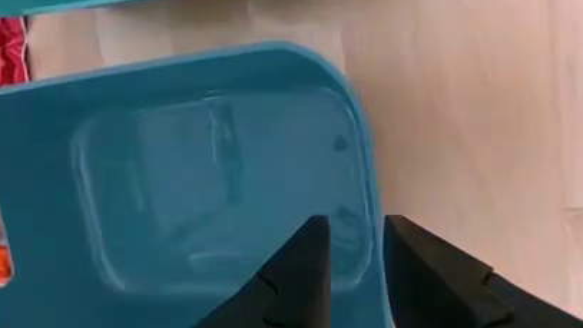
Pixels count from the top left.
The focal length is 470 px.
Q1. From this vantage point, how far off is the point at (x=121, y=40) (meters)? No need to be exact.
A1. 0.27 m

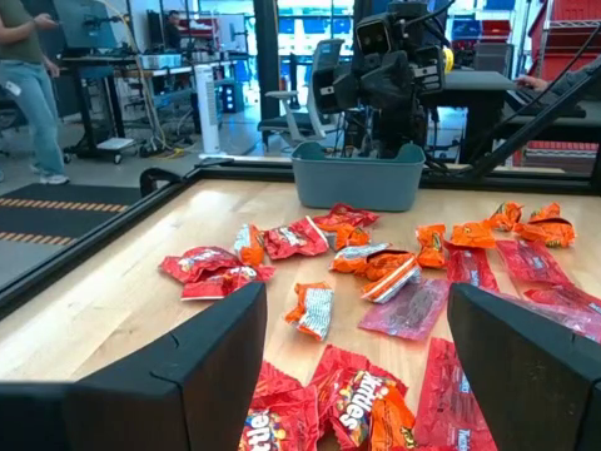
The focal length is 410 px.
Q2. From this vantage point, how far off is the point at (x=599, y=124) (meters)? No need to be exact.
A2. 0.97 m

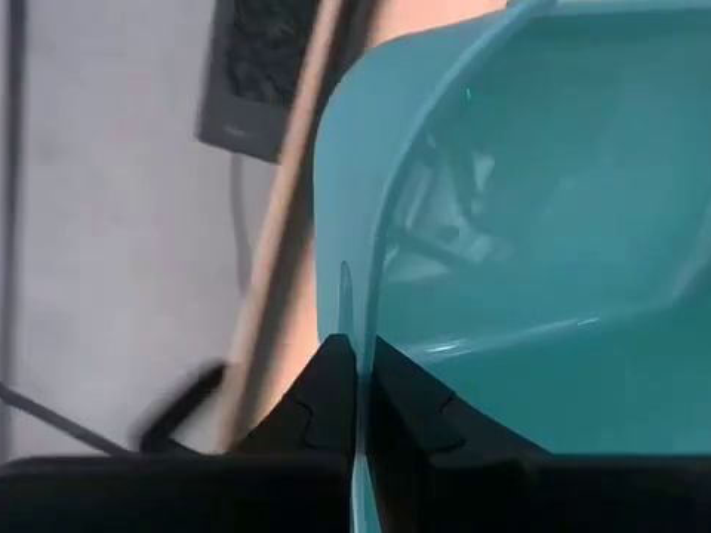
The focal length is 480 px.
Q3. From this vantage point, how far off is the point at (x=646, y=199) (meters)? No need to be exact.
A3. 0.17 m

